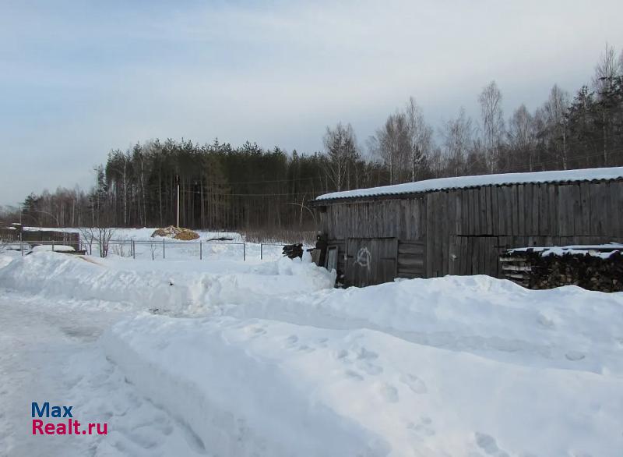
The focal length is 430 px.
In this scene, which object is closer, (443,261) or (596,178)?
(596,178)

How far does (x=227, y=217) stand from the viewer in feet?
181

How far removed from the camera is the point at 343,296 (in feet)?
30.6

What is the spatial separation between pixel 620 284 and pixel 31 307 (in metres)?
16.0

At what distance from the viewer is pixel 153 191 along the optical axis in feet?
203

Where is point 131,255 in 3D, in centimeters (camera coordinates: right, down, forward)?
(-1289, 192, 3067)

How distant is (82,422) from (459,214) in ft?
37.8

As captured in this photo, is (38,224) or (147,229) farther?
(38,224)

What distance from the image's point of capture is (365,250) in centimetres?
1617

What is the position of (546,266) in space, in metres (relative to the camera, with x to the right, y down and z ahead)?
(5.78, 0.93, 10.55)

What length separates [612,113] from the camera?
1265 inches

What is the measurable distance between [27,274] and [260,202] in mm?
37913

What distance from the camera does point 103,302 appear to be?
14.5 metres

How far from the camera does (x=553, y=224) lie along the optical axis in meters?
11.9

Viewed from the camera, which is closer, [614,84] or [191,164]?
[614,84]

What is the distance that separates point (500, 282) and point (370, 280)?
25.0ft

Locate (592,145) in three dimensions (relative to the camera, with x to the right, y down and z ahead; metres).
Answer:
(21.26, -6.28, 32.50)

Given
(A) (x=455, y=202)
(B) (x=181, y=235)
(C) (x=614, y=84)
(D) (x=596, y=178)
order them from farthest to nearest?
(B) (x=181, y=235), (C) (x=614, y=84), (A) (x=455, y=202), (D) (x=596, y=178)

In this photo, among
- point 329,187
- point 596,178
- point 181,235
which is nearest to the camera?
point 596,178

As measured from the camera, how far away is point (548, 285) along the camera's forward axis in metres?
10.3

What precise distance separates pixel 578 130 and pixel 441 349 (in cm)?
3645

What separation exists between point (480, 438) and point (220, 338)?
3.38 metres

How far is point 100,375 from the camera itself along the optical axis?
6242 millimetres
